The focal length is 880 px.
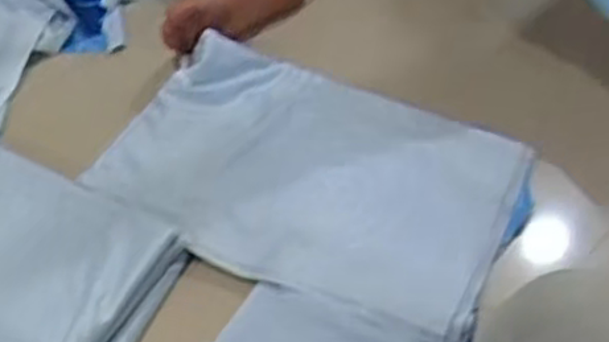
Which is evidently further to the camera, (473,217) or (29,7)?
(29,7)

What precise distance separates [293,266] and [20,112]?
437 mm

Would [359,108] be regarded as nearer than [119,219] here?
No

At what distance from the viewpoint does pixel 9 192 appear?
867 mm

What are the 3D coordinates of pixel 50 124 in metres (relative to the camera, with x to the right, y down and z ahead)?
(-0.316, -0.057, 1.085)

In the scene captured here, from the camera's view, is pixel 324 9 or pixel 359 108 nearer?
pixel 359 108

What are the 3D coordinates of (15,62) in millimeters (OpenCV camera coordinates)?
(-350, -131, 1057)

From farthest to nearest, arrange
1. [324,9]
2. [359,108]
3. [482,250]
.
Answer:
1. [324,9]
2. [359,108]
3. [482,250]

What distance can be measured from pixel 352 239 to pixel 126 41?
415mm

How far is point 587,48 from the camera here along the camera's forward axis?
1.207m

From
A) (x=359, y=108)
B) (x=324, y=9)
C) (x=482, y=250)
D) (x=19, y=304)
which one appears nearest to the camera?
(x=19, y=304)

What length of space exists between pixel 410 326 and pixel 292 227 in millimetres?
159

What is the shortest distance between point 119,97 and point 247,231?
325 millimetres

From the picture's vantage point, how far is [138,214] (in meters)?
0.854

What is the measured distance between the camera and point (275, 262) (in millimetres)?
853

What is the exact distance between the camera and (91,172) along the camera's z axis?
0.906 m

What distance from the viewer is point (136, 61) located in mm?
1108

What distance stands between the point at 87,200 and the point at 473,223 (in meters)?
0.392

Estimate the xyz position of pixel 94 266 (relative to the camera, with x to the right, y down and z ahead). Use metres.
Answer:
(-0.196, 0.089, 0.808)

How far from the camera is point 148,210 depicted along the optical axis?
2.829 ft

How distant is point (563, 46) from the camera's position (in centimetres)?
119.6

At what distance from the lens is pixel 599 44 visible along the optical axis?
1.209m

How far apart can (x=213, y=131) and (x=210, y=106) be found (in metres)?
0.037
